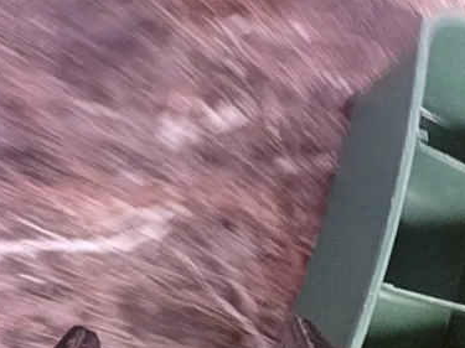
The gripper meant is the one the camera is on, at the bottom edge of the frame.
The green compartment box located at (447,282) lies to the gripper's right.
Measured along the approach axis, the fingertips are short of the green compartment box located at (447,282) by 3.6 inches.
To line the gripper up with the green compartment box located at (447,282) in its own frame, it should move 6.3 inches to the right and 3.6 inches down.
